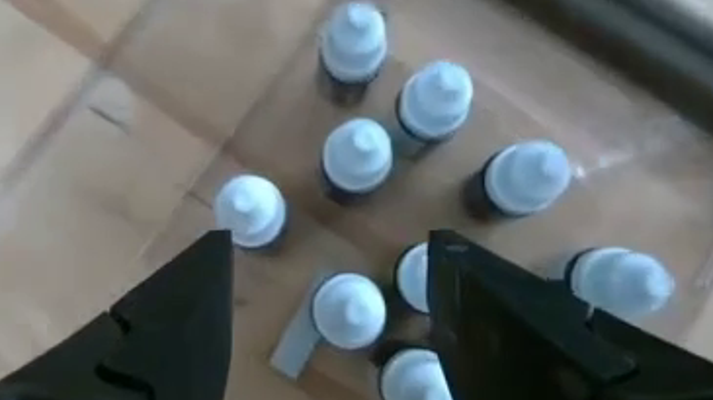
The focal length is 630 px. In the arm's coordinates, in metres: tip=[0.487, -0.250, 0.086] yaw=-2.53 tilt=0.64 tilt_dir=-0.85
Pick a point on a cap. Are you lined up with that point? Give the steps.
Cap: at (350, 309)
Spot straight below the gripper: (336, 273)
Error right in the image ≈ 0.003 m
Error up in the image ≈ -0.008 m
Image right, in the arm's axes = (cos(yaw), sin(yaw)) = (cos(-2.53), sin(-2.53)) = (-0.819, -0.574)
Image up, in the arm's axes = (-sin(yaw), cos(yaw)) = (0.574, -0.819)
Move = error right * image right + error up * image up = 0.003 * (-0.819, -0.574) + (-0.008) * (0.574, -0.819) = (-0.007, 0.005) m
Target = tip + move = (0.487, -0.250) + (-0.007, 0.005) = (0.480, -0.245) m
Length of the move = sqrt((-0.007)^2 + 0.005^2) = 0.009 m
Lined up (within 0.02 m)? 0.009 < 0.02, so yes
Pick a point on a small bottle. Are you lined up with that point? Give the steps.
Small bottle: at (358, 143)
Spot straight below the gripper: (336, 273)
Error right in the image ≈ 0.005 m
Error up in the image ≈ 0.032 m
Image right, in the arm's axes = (cos(yaw), sin(yaw)) = (cos(-2.53), sin(-2.53)) = (-0.819, -0.574)
Image up, in the arm's axes = (-sin(yaw), cos(yaw)) = (0.574, -0.819)
Move = error right * image right + error up * image up = 0.005 * (-0.819, -0.574) + 0.032 * (0.574, -0.819) = (0.014, -0.029) m
Target = tip + move = (0.487, -0.250) + (0.014, -0.029) = (0.501, -0.279) m
Length of the move = sqrt(0.014^2 + (-0.029)^2) = 0.032 m
Lined up (within 0.02 m)? 0.032 >= 0.02, so no
